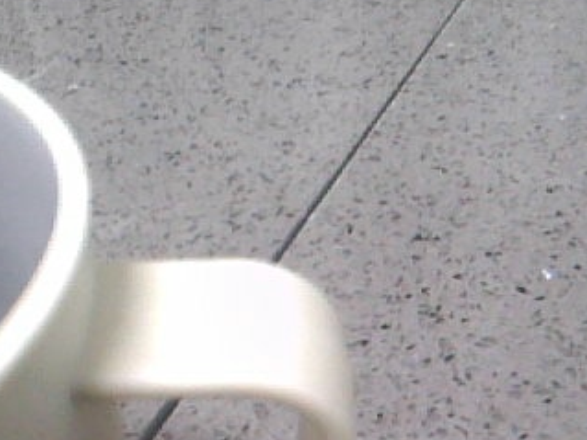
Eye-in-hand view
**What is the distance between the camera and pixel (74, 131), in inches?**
10.6 in.

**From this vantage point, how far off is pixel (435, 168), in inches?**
10.0 in.

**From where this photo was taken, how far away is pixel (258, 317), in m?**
0.092 m.

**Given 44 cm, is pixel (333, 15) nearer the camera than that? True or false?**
True.

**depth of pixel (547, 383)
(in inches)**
7.6 in.

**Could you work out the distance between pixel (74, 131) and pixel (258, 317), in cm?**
19.0 cm.

